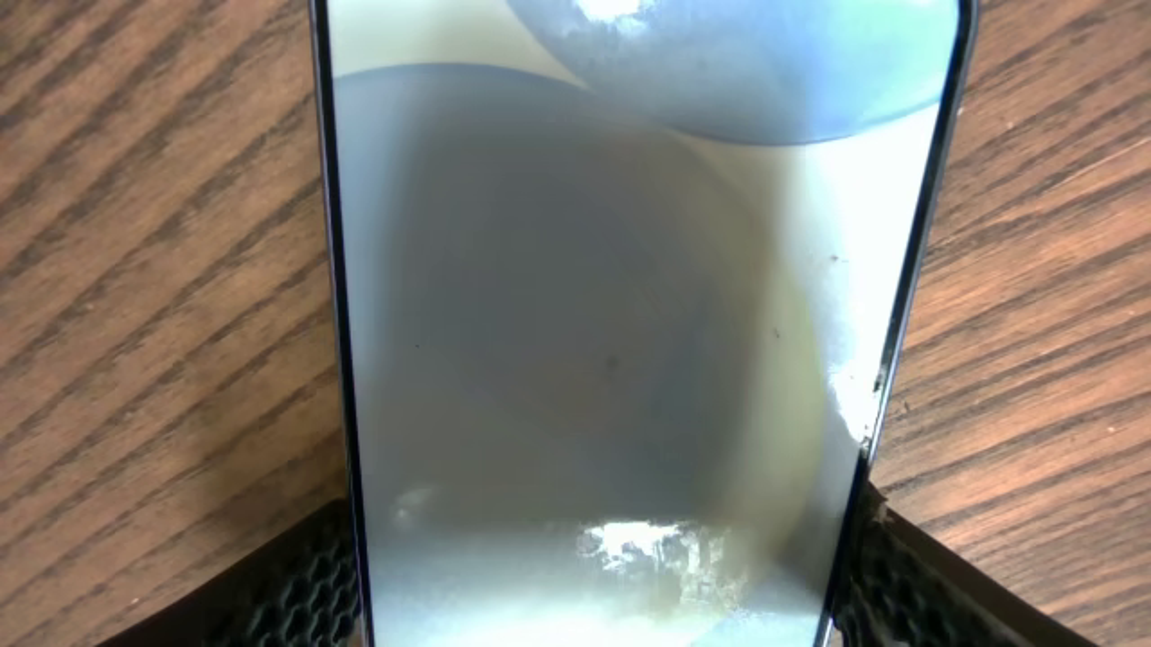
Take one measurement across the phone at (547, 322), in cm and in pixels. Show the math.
Real size ≈ 7.6 cm
Edge pixels: (337, 322), (905, 322)
Size in the image = 905 - 337 = 568 px
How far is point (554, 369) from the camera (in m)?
0.079
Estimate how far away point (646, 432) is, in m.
0.082
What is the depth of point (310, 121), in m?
0.077
